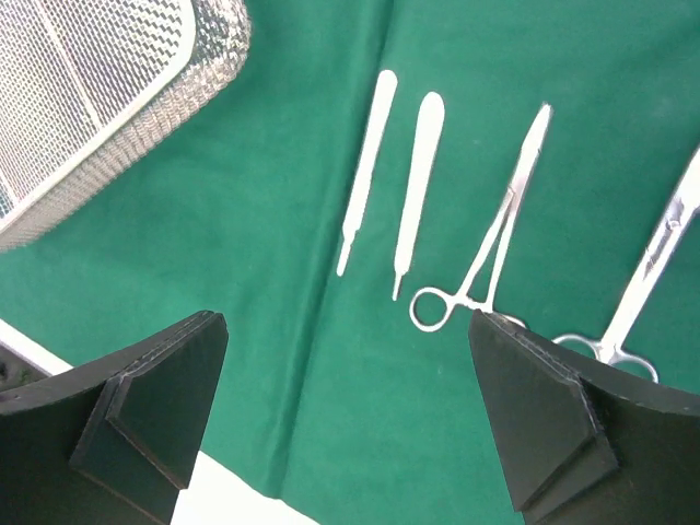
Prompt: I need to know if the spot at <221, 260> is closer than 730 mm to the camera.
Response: Yes

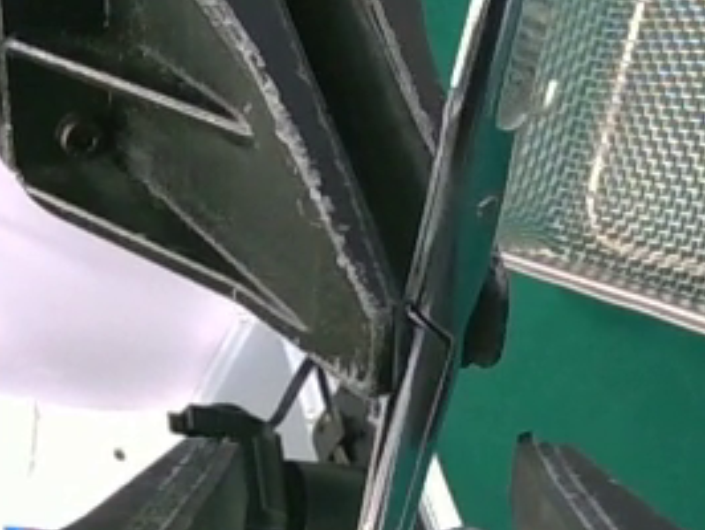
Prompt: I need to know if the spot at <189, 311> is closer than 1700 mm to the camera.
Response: Yes

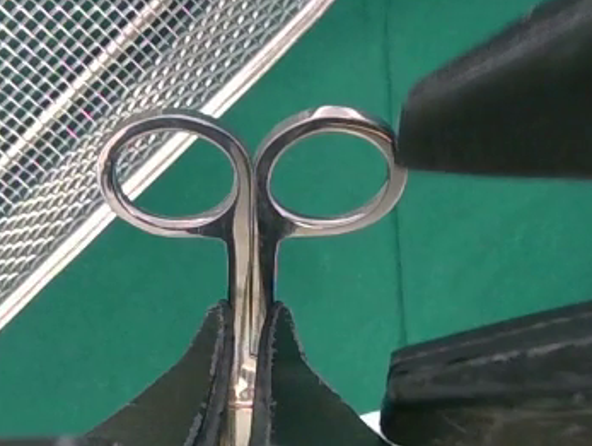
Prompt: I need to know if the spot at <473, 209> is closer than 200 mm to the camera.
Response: No

